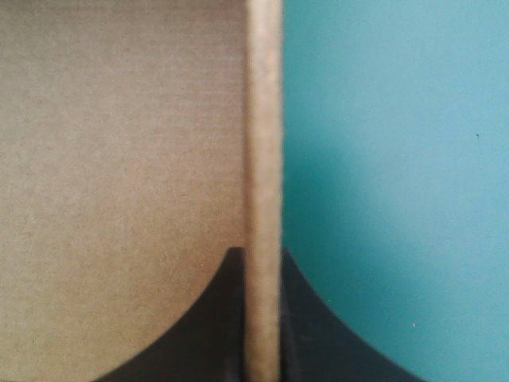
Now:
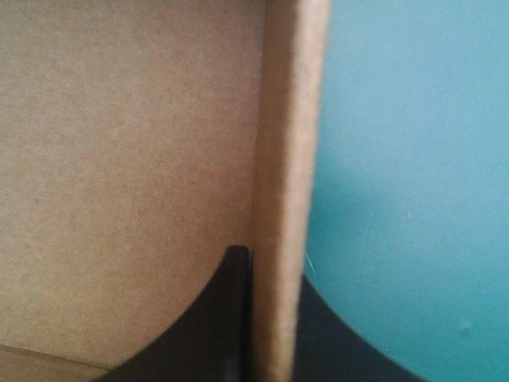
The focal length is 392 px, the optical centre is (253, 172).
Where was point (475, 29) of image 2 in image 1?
[470, 202]
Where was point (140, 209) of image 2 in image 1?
hidden
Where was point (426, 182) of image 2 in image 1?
[433, 302]
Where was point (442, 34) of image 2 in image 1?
[446, 202]
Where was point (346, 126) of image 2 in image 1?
[376, 253]
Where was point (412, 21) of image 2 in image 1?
[425, 191]
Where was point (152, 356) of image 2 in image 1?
on the gripper
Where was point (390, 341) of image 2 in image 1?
out of view
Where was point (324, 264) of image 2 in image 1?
hidden
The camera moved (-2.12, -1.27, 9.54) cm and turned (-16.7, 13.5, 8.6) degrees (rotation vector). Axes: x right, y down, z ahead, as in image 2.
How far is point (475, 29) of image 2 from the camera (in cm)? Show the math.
In image 1: (470, 202)
Lens distortion: small
Without the rotation = (470, 202) rotated by (16.7, -13.5, -8.6) degrees = (359, 64)
Disparity in x = 359 - 475 = -116 px
Pixels from centre = 359 - 253 = 106 px
Depth = (focal length * move right - pixels from centre * move ahead) / disparity = (392 * (-2.12) - 106 * 9.54) / (-116) = (-831.04 - 1011.24) / (-116) = -1842.28 / (-116) = 15.9 cm
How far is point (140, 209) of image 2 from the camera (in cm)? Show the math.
In image 1: hidden, so can't triangulate
Depth: about 15.5 cm
